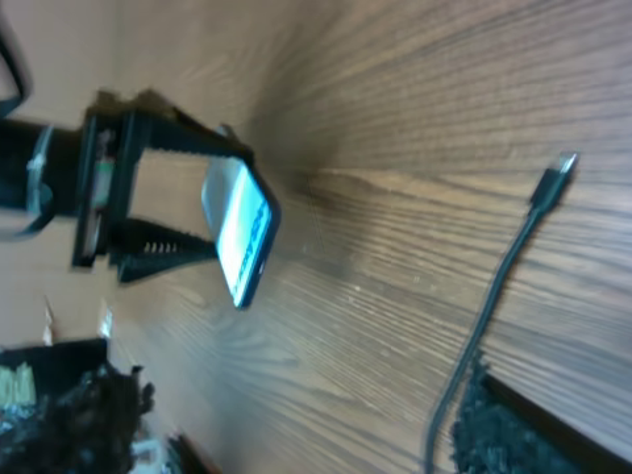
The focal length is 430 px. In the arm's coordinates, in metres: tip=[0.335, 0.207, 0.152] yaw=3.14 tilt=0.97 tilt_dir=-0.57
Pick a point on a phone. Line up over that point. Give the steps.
Phone: at (241, 204)
Where the gripper would land: (574, 318)
Gap right in the image ≈ -0.167 m
Gap up in the image ≈ 0.060 m
Image right, in the arm's axes = (cos(yaw), sin(yaw)) = (cos(3.14), sin(3.14)) = (-1.000, 0.002)
Image up, in the arm's axes = (-sin(yaw), cos(yaw)) = (-0.002, -1.000)
Move = gap right · image right + gap up · image up = -0.167 · (-1.000, 0.002) + 0.060 · (-0.002, -1.000) = (0.167, -0.060) m
New position = tip + move = (0.335, 0.207) + (0.167, -0.060) = (0.502, 0.147) m
Length of the move = √(0.167² + (-0.060)²) = 0.177 m
Lined up before the move (within 0.02 m)? 0.177 ≥ 0.02, so no
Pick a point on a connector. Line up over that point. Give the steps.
Connector: at (557, 177)
Where the gripper would land: (574, 318)
Gap right in the image ≈ -0.004 m
Gap up in the image ≈ 0.066 m
Image right, in the arm's axes = (cos(yaw), sin(yaw)) = (cos(3.14), sin(3.14)) = (-1.000, 0.002)
Image up, in the arm's axes = (-sin(yaw), cos(yaw)) = (-0.002, -1.000)
Move = gap right · image right + gap up · image up = -0.004 · (-1.000, 0.002) + 0.066 · (-0.002, -1.000) = (0.004, -0.066) m
New position = tip + move = (0.335, 0.207) + (0.004, -0.066) = (0.339, 0.141) m
Length of the move = √(0.004² + (-0.066)²) = 0.066 m
Lined up before the move (within 0.02 m)? 0.066 ≥ 0.02, so no
